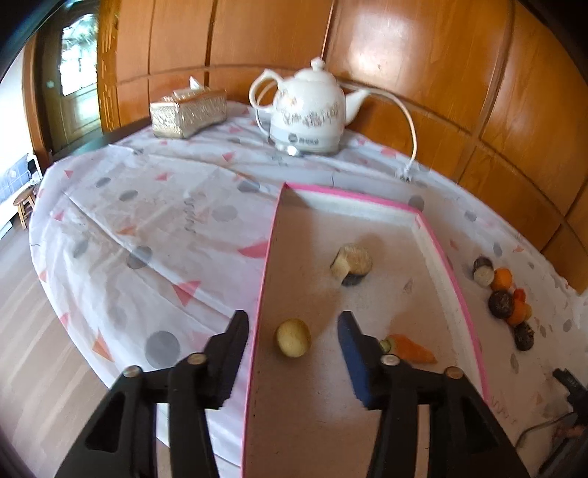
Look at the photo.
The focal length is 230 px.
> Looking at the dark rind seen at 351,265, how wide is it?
3.2 cm
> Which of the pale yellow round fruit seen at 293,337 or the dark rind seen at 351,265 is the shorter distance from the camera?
the pale yellow round fruit
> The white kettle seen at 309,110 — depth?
33.4 cm
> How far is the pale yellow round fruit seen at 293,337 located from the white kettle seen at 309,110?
36.3 cm
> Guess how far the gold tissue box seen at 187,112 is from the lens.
37.8 cm
